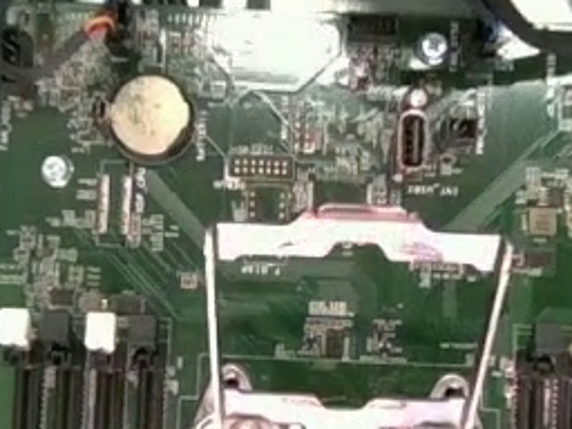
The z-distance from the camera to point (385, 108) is 22.9 cm.
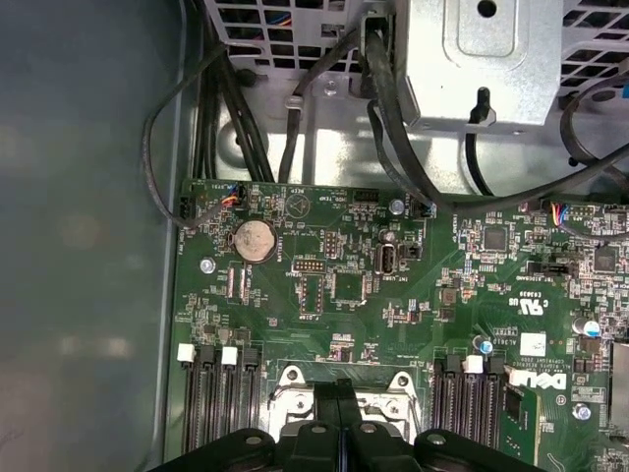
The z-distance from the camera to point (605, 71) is 18.9 cm.
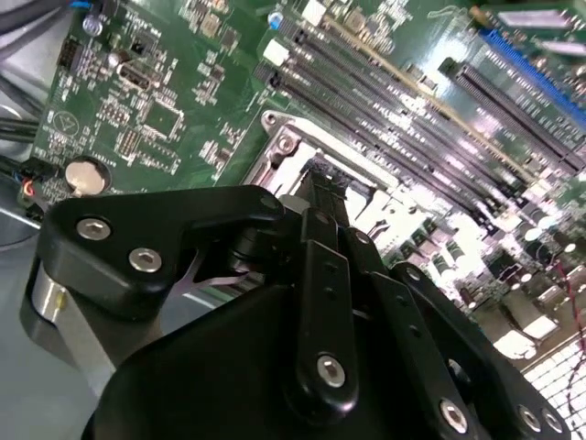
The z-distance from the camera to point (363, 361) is 7.8 cm.
